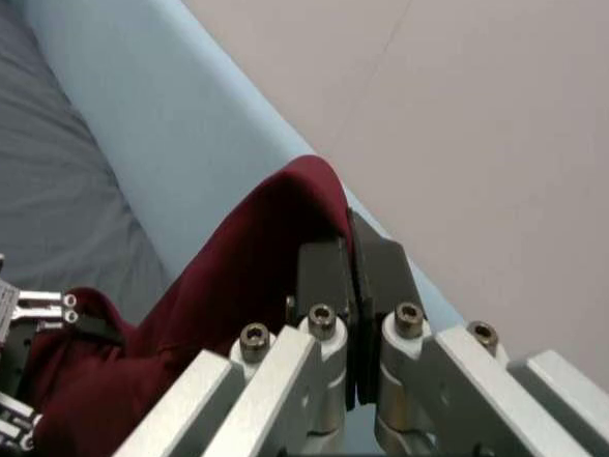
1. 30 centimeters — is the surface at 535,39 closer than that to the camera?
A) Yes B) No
B) No
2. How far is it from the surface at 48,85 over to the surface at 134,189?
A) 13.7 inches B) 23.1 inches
A) 13.7 inches
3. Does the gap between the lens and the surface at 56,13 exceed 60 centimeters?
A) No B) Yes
B) Yes
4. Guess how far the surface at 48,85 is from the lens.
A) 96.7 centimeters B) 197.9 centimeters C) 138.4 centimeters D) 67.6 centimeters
A) 96.7 centimeters
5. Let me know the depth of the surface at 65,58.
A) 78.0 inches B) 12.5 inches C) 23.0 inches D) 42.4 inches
D) 42.4 inches
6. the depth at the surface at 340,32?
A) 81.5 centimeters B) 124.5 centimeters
A) 81.5 centimeters
